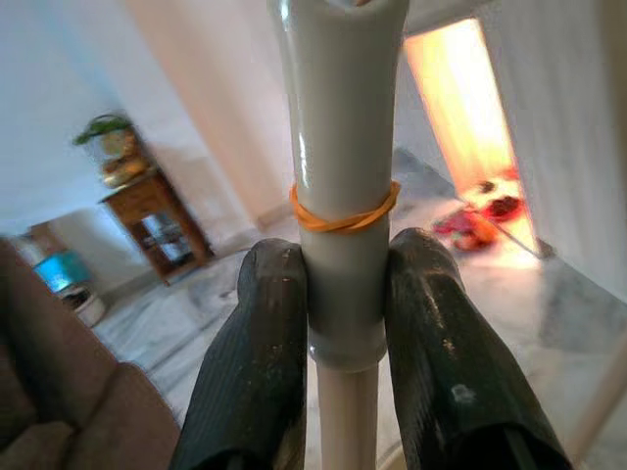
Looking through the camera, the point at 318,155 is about 2.9 in away.
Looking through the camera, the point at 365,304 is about 3.6 in away.
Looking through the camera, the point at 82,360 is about 33.3 in away.
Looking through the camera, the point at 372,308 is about 3.7 in away.
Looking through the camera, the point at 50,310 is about 32.6 in away.
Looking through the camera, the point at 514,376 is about 2.4 in away.
